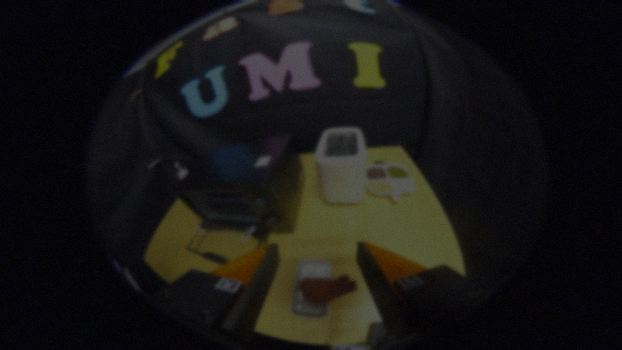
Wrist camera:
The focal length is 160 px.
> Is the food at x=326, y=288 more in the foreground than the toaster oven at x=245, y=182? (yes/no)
Yes.
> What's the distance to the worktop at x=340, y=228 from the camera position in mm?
Approximately 368mm.
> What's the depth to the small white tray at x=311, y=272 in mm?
Approximately 281mm.
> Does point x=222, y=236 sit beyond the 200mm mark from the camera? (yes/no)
Yes.
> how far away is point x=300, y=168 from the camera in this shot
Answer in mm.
Approximately 496mm.
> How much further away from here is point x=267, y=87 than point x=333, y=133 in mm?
Approximately 125mm.
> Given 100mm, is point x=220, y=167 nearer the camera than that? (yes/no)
No.
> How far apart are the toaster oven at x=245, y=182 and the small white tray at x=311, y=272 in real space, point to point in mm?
Approximately 248mm.
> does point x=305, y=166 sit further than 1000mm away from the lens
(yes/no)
No.
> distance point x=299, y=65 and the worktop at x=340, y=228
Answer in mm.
Approximately 749mm.
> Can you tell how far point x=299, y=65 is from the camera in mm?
Approximately 519mm.
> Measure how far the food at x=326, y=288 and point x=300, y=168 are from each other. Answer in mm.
Approximately 391mm.
